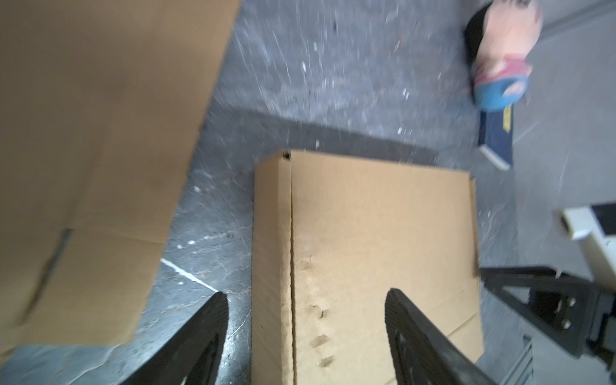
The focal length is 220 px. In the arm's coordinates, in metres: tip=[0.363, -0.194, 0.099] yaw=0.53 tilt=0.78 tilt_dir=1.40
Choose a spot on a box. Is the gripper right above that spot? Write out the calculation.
Box: pixel (366, 249)
Going straight down, the gripper lands at: (244, 264)
Error right in the image: about 0.080 m
Error up in the image: about 0.009 m
Image right, in the arm's axes = (cos(yaw), sin(yaw)) = (cos(0.53), sin(0.53)) = (0.863, 0.506)
Image up, in the arm's axes = (-sin(yaw), cos(yaw)) = (-0.506, 0.863)
Move = error right * image right + error up * image up = 0.080 * (0.863, 0.506) + 0.009 * (-0.506, 0.863) = (0.064, 0.048) m
Target = tip + move = (0.363, -0.194) + (0.064, 0.048) = (0.427, -0.146) m
Length of the move = sqrt(0.064^2 + 0.048^2) = 0.080 m
Lined up (within 0.02 m)? 0.080 >= 0.02, so no
